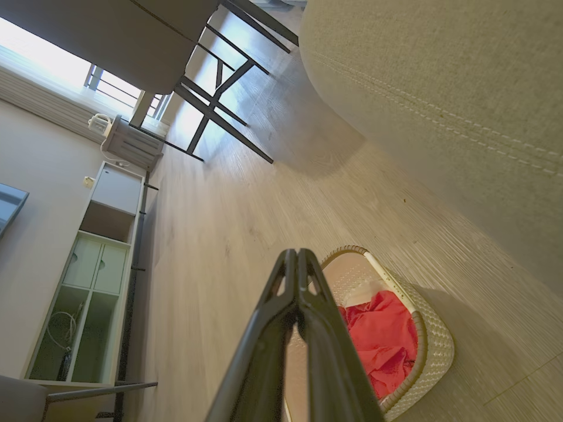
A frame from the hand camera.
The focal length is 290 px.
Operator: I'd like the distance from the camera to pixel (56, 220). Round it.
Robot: about 2.3 m
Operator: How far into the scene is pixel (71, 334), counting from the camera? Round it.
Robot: about 1.7 m
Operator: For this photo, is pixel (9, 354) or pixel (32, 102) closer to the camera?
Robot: pixel (9, 354)
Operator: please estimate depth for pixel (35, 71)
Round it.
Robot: about 2.9 m
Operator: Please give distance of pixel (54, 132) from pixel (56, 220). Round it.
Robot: about 1.4 m
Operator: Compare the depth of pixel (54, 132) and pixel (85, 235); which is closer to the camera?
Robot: pixel (85, 235)
